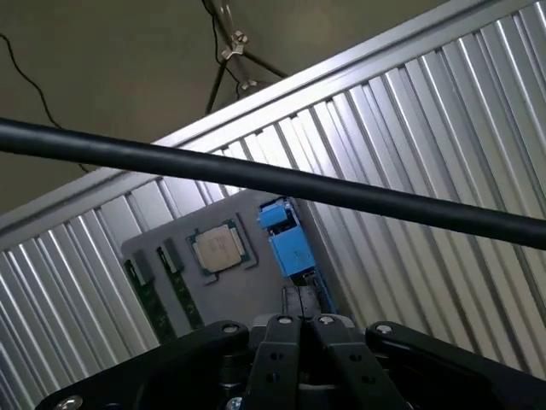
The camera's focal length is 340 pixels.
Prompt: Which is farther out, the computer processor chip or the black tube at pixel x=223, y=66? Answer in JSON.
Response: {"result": "black tube"}

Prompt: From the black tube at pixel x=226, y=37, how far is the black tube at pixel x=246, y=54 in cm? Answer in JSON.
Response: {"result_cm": 8.3}

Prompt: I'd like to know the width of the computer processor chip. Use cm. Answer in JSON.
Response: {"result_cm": 4.9}

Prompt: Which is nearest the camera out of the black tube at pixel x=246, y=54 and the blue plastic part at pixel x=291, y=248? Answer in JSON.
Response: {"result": "blue plastic part"}

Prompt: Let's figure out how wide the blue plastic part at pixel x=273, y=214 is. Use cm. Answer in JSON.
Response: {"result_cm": 1.6}

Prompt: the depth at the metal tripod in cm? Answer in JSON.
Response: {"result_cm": 80.3}

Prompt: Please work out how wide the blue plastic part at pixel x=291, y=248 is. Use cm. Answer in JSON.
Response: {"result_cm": 2.0}

